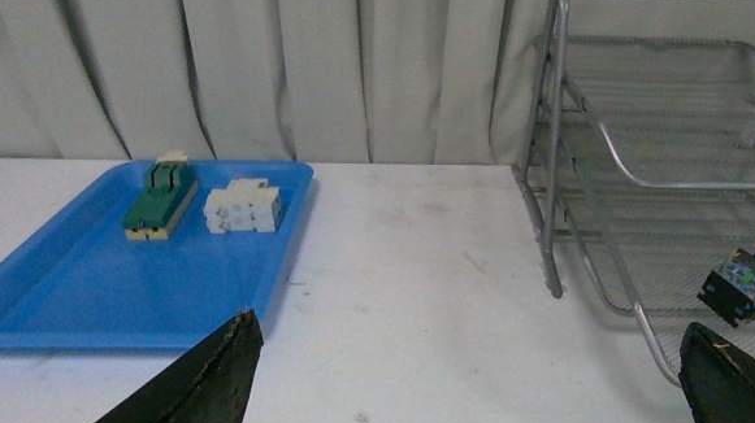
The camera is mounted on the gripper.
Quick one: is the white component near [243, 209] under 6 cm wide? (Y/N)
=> N
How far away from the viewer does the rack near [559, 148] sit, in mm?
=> 509 mm
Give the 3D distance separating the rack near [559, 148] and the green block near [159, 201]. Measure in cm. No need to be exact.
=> 44 cm
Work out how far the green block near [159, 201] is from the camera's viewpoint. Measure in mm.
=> 586 mm
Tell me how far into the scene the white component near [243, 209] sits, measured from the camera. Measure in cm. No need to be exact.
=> 57 cm
